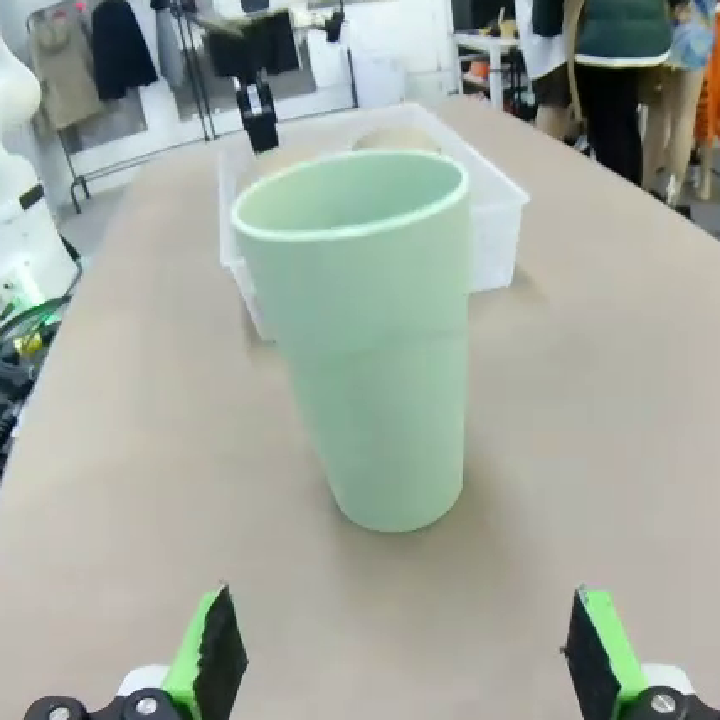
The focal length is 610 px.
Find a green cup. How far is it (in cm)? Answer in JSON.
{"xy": [365, 337], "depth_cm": 20.5}
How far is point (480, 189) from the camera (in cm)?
46.0
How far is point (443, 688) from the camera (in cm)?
22.8
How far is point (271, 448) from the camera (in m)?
0.35
